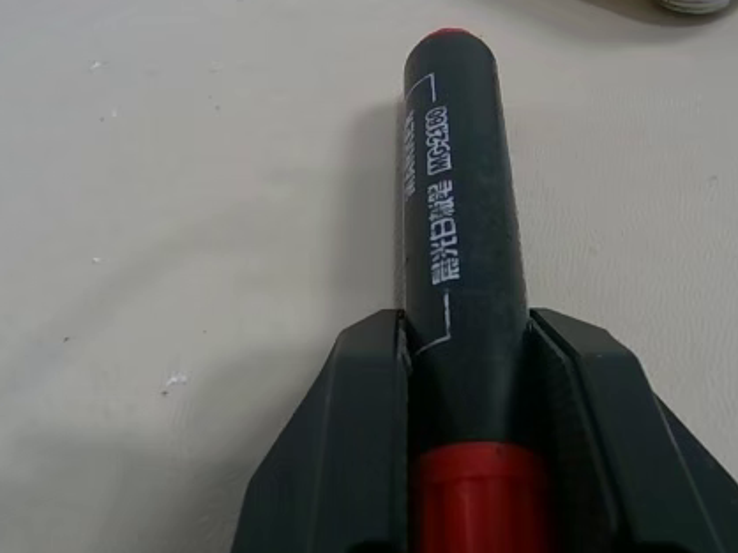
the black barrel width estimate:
1.7 cm
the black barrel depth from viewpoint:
9.4 cm
